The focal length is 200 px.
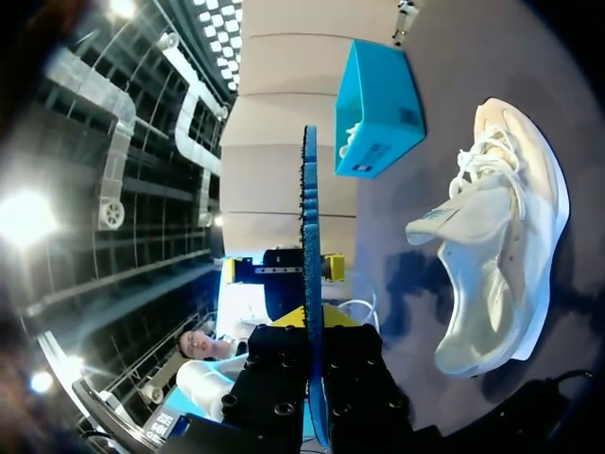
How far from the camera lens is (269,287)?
268 mm

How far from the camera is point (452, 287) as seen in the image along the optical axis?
0.260 m

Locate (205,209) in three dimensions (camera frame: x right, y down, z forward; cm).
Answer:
(-387.4, -81.9, 622.2)

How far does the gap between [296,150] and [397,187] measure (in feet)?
4.833

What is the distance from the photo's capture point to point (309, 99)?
6.071 feet

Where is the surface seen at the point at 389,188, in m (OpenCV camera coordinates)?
(0.213, -0.127, 0.536)

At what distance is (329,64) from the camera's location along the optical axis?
1.643 metres

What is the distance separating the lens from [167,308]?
15.224ft

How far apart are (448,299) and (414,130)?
1.072 feet

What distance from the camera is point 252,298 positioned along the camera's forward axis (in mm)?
1779

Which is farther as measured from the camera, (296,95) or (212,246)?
(212,246)

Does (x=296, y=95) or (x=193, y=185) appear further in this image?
(x=193, y=185)

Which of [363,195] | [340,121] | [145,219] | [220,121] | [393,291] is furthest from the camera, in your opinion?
[220,121]

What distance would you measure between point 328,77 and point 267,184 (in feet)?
4.706

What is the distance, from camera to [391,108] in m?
0.325

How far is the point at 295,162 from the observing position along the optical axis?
178.1 cm

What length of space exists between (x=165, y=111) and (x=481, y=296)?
667.7 cm

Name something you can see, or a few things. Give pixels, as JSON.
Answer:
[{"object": "insole", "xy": [309, 237]}]
